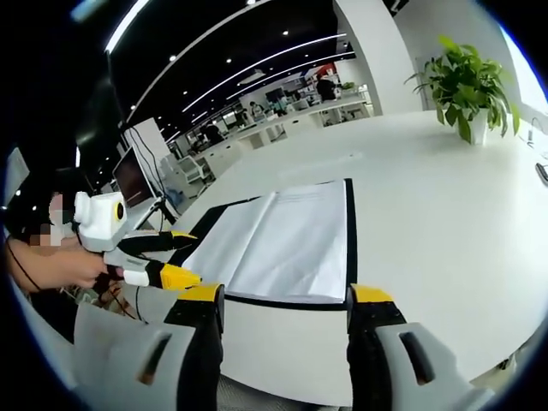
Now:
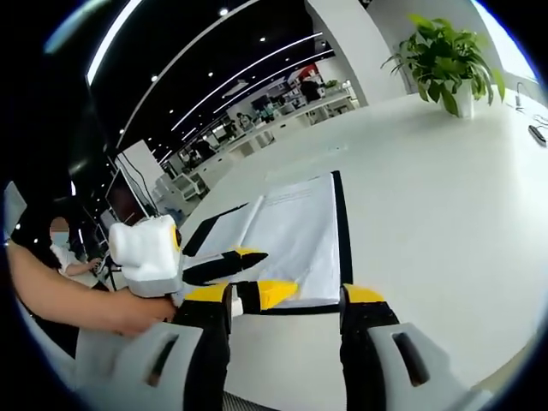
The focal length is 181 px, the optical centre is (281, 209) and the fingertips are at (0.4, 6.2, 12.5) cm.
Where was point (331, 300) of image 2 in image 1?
[337, 299]
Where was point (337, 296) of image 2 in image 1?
[343, 295]
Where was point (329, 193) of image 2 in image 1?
[341, 199]
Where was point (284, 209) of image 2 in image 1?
[297, 208]
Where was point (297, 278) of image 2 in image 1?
[306, 276]
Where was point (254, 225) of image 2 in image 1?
[266, 221]
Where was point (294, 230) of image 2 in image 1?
[305, 230]
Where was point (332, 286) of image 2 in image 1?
[339, 285]
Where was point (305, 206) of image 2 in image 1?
[317, 209]
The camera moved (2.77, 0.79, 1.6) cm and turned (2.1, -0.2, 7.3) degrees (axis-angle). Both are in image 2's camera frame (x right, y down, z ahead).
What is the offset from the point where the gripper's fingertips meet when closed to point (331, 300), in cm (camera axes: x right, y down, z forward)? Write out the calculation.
Match in image 1: (337, 299)
Lens distortion: too large to triangulate
Depth by eye ≈ 17.1 cm
Right of the camera ≈ 5.4 cm
Down from the camera ≈ 9.7 cm
Offset = (right, down, depth) - fingertips = (5.4, 9.7, 17.1) - (0.4, 6.2, 12.5) = (5.0, 3.5, 4.6) cm
If I closed now, would that point be between the fingertips? no
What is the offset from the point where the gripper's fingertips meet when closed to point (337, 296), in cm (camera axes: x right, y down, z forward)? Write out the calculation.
Match in image 1: (343, 295)
Lens distortion: too large to triangulate
Depth by eye ≈ 17.0 cm
Right of the camera ≈ 6.0 cm
Down from the camera ≈ 9.3 cm
Offset = (right, down, depth) - fingertips = (6.0, 9.3, 17.0) - (0.4, 6.2, 12.5) = (5.6, 3.1, 4.5) cm
If I closed now, would that point be between the fingertips? no
